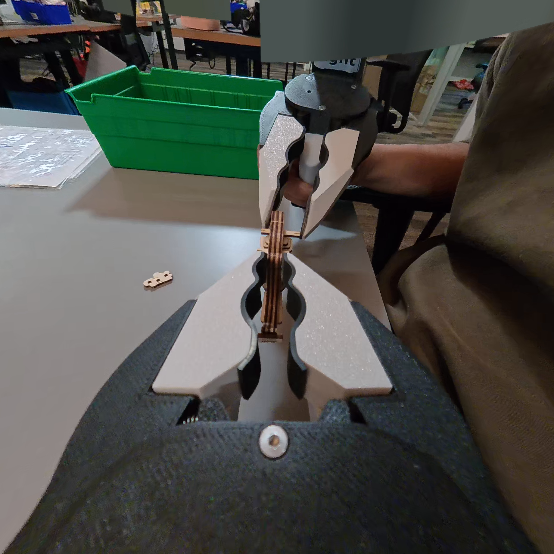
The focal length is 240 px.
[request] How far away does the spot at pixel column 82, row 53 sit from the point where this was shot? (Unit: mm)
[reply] 2633
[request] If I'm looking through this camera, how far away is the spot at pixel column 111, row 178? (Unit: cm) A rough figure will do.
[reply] 37
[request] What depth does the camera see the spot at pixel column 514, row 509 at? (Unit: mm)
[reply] 120
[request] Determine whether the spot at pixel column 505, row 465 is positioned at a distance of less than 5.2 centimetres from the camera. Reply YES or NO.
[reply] NO.
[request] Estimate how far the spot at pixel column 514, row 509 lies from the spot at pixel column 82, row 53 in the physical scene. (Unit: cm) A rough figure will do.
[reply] 422
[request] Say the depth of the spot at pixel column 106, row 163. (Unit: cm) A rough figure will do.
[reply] 40
